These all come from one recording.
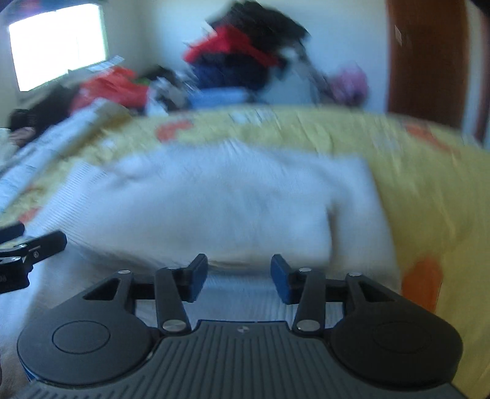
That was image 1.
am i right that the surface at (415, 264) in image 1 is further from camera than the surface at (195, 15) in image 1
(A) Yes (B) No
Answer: (B) No
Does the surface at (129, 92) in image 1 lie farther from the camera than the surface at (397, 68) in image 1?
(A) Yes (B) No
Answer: (B) No
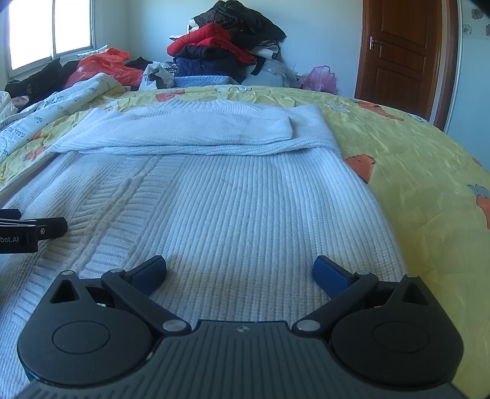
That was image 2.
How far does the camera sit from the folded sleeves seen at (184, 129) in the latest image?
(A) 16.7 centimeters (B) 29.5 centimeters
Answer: (B) 29.5 centimeters
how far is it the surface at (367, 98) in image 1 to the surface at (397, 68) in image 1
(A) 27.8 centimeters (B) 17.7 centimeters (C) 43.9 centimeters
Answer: (C) 43.9 centimeters
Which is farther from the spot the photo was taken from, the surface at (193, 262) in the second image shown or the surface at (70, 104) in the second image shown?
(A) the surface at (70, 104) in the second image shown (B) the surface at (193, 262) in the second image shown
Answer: (A) the surface at (70, 104) in the second image shown
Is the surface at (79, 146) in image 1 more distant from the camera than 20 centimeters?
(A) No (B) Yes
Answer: (B) Yes
